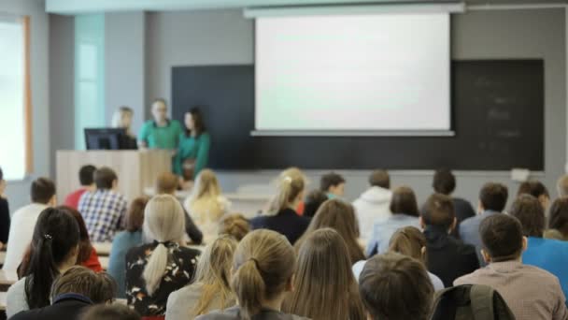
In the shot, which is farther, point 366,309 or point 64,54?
point 64,54

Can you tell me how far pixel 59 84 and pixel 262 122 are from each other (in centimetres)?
276

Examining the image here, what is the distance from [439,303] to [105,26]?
26.6ft

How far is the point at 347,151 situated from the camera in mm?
8969

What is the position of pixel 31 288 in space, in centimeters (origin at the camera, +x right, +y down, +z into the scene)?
(-98, 50, 295)

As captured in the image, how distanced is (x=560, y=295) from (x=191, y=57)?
709 cm

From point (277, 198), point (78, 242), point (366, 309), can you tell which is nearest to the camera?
point (366, 309)

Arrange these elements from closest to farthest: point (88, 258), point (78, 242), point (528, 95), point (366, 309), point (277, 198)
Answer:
1. point (366, 309)
2. point (78, 242)
3. point (88, 258)
4. point (277, 198)
5. point (528, 95)

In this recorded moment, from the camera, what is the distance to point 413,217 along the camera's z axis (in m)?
4.65

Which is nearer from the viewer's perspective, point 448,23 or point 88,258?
point 88,258

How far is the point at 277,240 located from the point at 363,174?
6753 mm

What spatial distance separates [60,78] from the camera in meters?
9.77

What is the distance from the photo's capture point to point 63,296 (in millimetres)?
2270

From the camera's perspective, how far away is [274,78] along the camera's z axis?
9.05 meters

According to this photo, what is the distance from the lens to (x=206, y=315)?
226cm

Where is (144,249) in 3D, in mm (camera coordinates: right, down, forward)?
(-663, 423, 3592)

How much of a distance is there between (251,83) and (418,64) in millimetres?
1999

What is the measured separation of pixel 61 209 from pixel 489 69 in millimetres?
6383

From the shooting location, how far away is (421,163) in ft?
28.8

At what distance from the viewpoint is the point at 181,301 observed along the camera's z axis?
2.88 m

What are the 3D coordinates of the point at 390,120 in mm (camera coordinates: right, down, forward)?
(1239, -460, 8766)

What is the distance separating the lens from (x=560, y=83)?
838 cm

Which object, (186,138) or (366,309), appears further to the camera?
(186,138)
